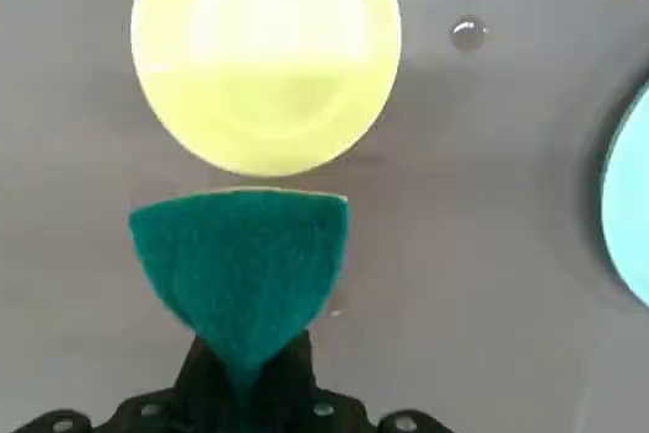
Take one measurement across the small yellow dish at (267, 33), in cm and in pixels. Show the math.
Real size ≈ 11.9 cm
Opposite edges: (132, 40), (400, 40)
Size in the image = 400 - 132 = 268 px
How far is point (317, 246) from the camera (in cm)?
13.6
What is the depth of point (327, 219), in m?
0.14
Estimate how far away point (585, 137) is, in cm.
24.9
